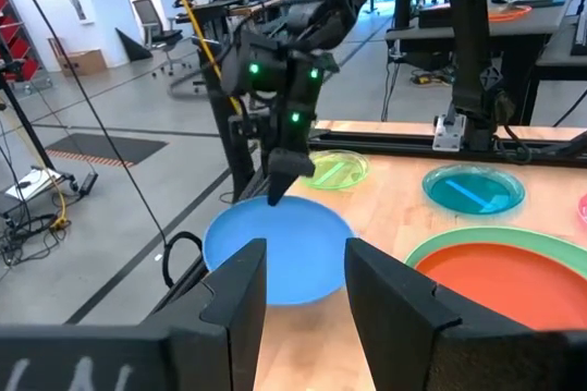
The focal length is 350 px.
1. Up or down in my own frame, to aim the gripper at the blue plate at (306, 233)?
down
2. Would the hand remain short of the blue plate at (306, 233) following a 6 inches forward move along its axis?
yep
